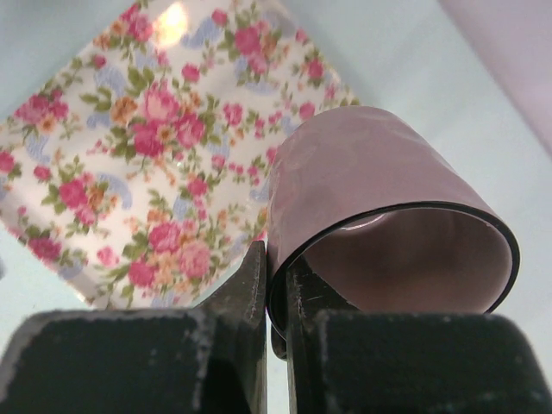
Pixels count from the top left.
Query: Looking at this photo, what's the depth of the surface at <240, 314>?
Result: Approx. 73 millimeters.
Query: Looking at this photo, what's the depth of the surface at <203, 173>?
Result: Approx. 304 millimeters.
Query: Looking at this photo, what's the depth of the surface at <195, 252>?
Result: Approx. 312 millimeters.
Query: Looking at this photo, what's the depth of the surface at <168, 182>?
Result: Approx. 301 millimeters.
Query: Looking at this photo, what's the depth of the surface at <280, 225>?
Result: Approx. 124 millimeters.
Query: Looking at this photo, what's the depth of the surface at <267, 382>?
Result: Approx. 70 millimeters.
